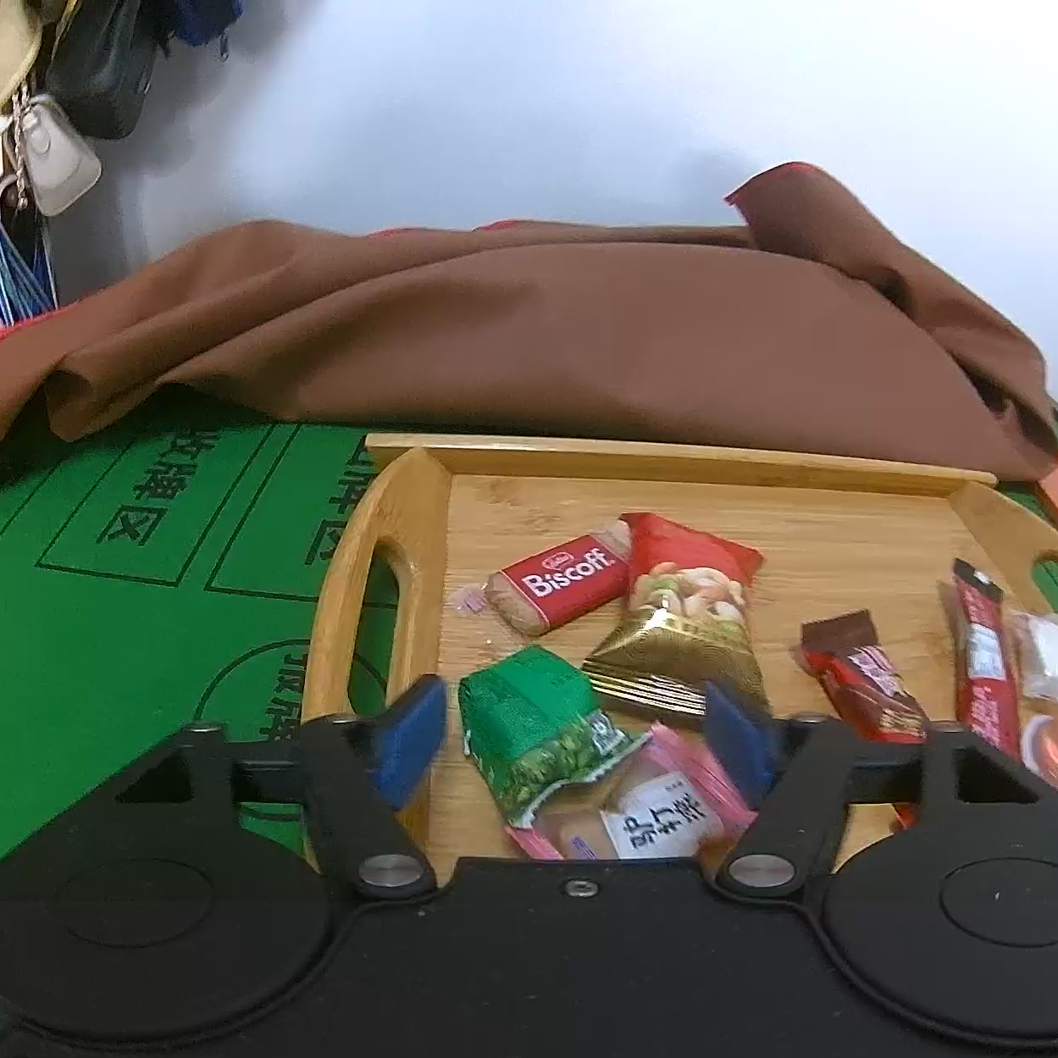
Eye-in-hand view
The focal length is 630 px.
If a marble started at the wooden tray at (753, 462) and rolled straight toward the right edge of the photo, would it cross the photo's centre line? No.
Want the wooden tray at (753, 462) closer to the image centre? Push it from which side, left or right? Right.
